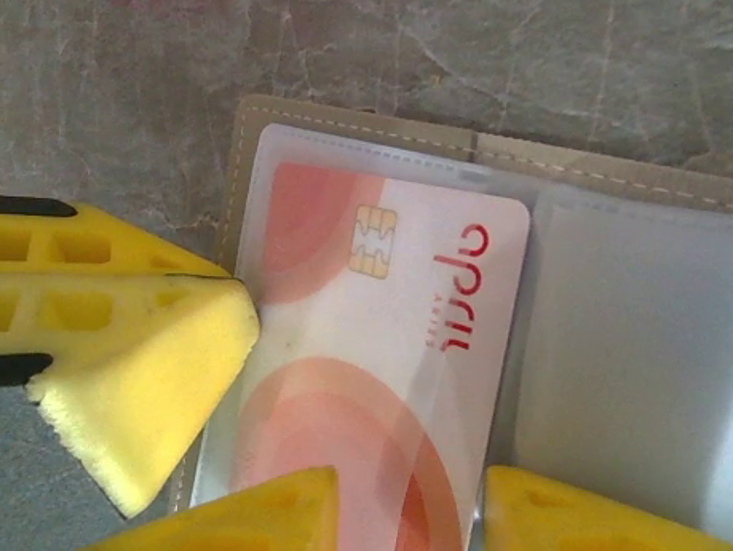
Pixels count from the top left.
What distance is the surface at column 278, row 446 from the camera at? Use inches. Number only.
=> 4.7
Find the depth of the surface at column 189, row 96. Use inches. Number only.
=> 5.8
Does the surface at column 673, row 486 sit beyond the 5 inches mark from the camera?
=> no
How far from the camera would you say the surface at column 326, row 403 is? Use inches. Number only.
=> 4.4
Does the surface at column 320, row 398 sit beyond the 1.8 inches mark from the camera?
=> yes
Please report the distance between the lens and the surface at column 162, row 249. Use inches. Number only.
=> 4.7
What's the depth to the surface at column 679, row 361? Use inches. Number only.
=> 3.1
